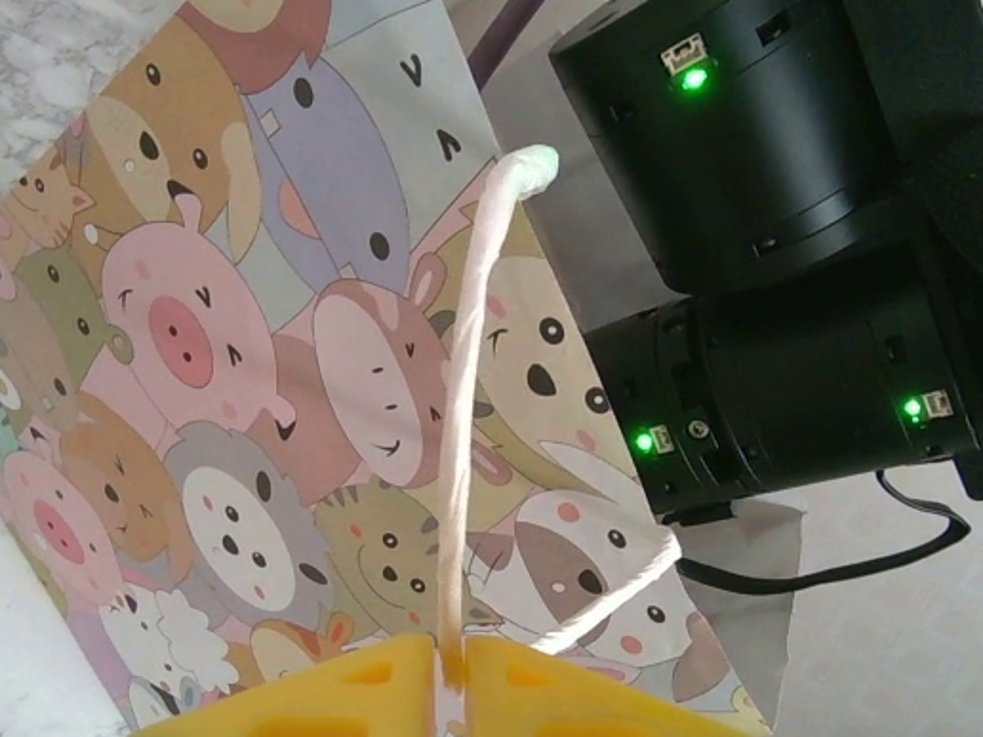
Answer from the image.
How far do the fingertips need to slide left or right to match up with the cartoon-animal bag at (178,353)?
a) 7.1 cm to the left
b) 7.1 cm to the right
a
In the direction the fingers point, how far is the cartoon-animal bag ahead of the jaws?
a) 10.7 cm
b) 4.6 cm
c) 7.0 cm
a
